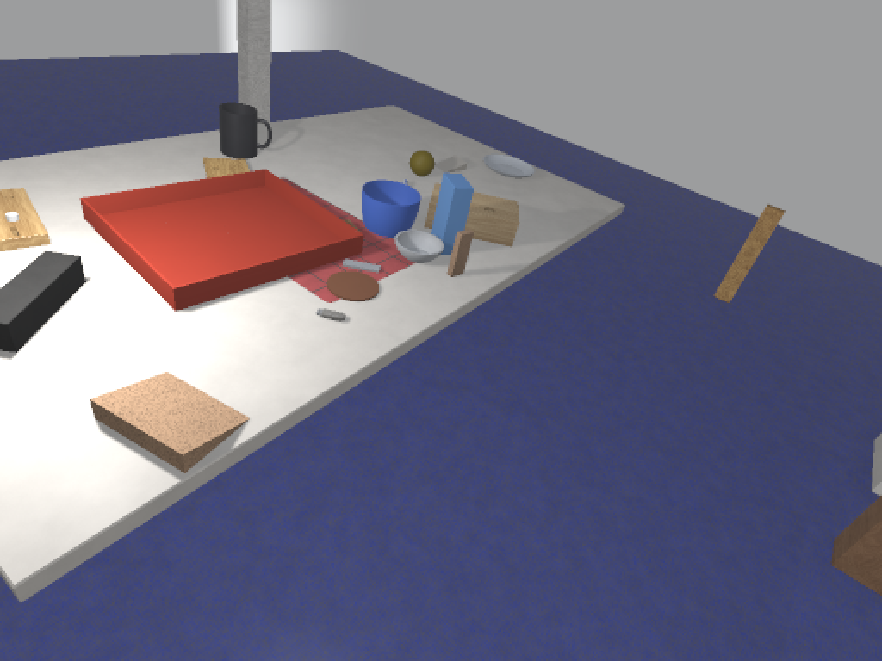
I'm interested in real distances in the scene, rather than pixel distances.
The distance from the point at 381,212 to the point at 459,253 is 192 mm.
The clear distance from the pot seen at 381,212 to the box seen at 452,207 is 36 mm.
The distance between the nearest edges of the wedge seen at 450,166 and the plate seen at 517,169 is 64 mm.
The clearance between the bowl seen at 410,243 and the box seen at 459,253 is 30 mm.
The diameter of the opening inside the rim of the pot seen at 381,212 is 121 mm.
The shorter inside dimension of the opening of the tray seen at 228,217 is 323 mm.
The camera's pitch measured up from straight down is 54 degrees.
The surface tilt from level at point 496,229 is 89 degrees.
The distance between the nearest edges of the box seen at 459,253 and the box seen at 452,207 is 63 mm.
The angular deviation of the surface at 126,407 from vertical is 74 degrees.
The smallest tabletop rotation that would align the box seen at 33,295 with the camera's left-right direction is 90 degrees.
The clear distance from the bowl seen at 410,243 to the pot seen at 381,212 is 20 mm.
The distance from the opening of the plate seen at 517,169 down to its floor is 17 mm.
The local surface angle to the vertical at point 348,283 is 90 degrees.
